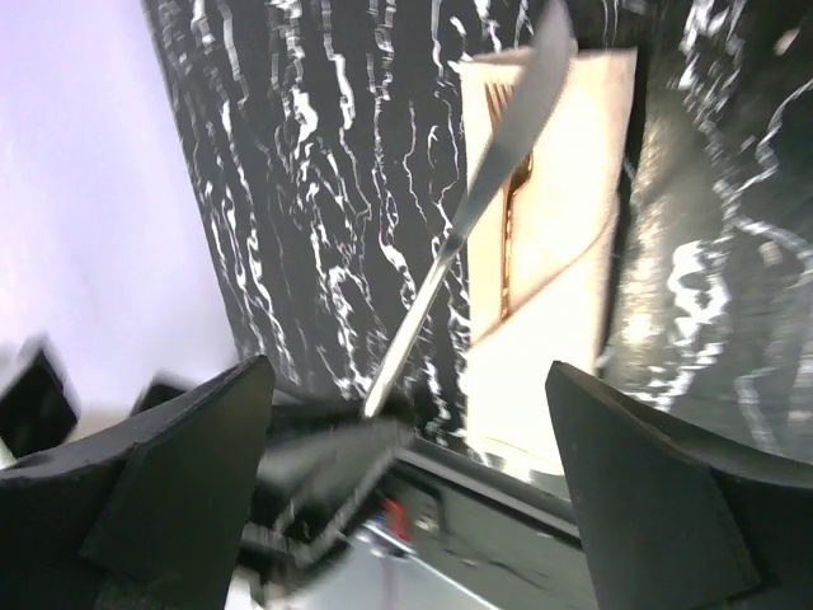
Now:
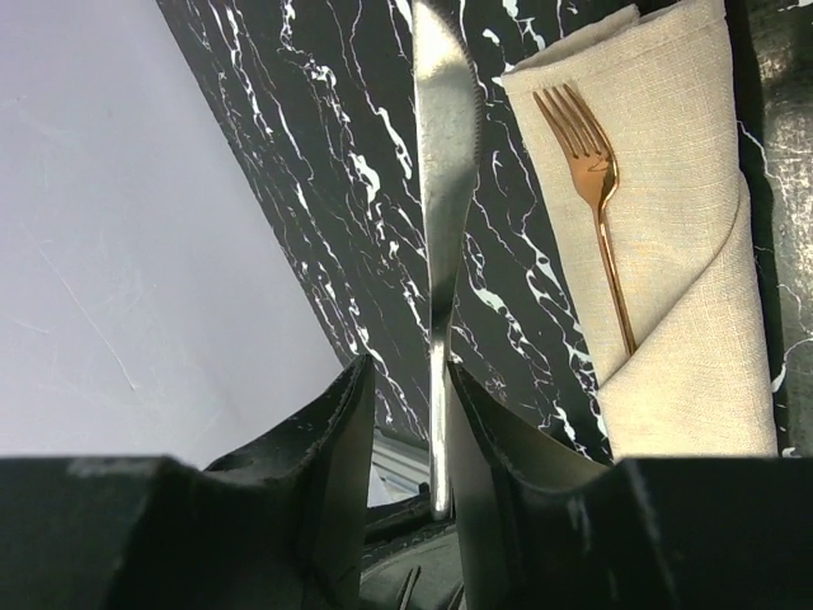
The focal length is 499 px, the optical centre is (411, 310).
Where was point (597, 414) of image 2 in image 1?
[460, 372]
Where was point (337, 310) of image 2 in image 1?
[233, 240]
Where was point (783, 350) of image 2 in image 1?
[608, 335]
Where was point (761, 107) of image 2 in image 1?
[640, 149]
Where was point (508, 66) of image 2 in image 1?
[466, 56]
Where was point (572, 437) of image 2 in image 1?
[434, 391]
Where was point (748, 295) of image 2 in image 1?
[600, 287]
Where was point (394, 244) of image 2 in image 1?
[314, 187]
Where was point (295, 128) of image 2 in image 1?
[239, 46]
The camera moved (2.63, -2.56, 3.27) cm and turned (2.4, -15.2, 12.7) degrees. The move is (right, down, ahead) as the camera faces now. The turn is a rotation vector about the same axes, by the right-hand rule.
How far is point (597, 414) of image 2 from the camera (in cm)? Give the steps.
Match in image 1: (460, 372)
Lens distortion: small
Corrected for the turn = (460, 372) rotated by (-2.4, 15.2, -12.7) degrees = (617, 370)
Shift in y = 370 − 414 = -44 px
Pixels from centre = 370 − 310 = 60 px
Depth = (focal length × move down − pixels from centre × move ahead) / shift = (499 × (-2.56) − 60 × 3.27) / (-44) = (-1277.44 − 196.2) / (-44) = -1473.64 / (-44) = 33.5 cm
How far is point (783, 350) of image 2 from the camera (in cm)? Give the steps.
Match in image 1: (608, 335)
Lens distortion: small
Corrected for the turn = (608, 335) rotated by (-2.4, 15.2, -12.7) degrees = (786, 294)
Shift in y = 294 − 350 = -56 px
Pixels from centre = 294 − 310 = -16 px
Depth = (focal length × move down − pixels from centre × move ahead) / shift = (499 × (-2.56) − (-16) × 3.27) / (-56) = (-1277.44 − (-52.32)) / (-56) = -1225.12 / (-56) = 21.9 cm
